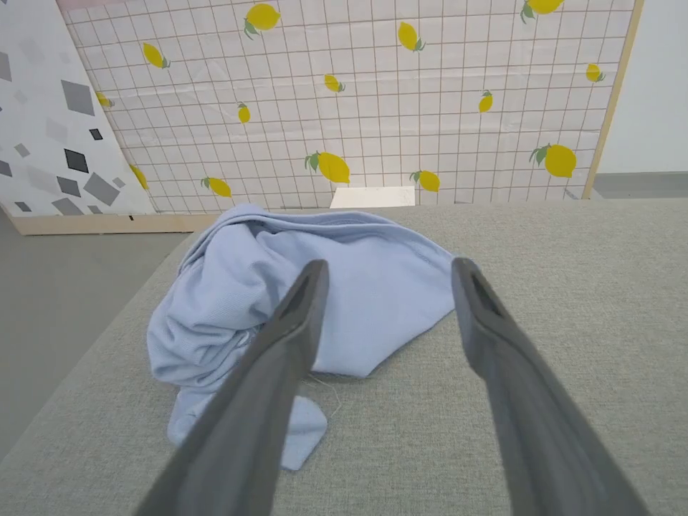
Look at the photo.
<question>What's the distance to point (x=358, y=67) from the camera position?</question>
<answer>Looks like 74.5 centimeters.</answer>
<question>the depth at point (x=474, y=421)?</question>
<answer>Roughly 21.0 centimeters from the viewpoint.</answer>
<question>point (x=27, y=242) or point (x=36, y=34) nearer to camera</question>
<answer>Point (x=36, y=34) is closest.</answer>
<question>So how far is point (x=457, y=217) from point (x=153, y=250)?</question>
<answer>About 94.9 centimeters apart.</answer>
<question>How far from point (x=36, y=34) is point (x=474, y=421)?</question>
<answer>Roughly 112.6 centimeters in a straight line.</answer>
